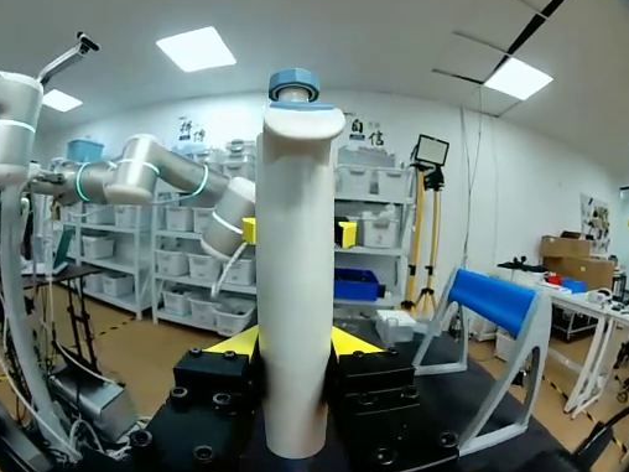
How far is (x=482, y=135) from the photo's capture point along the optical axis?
8.188 ft

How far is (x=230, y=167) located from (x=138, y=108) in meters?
2.19

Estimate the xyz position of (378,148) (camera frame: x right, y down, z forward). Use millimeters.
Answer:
(672, -910, 2563)

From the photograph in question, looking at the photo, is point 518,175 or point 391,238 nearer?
point 391,238

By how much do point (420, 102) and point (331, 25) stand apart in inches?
57.46

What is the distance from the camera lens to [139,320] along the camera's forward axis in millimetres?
2164

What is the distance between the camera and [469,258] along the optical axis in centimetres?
252.8

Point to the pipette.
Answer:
[294, 292]

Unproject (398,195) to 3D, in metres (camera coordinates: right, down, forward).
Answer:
(0.683, -0.330, 2.038)

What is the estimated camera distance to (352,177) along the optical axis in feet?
6.80

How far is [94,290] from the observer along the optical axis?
7.489 feet

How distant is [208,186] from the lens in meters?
0.72

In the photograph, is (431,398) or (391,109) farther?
(391,109)

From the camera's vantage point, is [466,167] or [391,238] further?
[466,167]

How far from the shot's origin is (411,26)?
1.40 meters

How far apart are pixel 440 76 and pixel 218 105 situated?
2464mm

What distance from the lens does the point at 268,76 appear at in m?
2.34

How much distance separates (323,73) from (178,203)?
206.8 cm
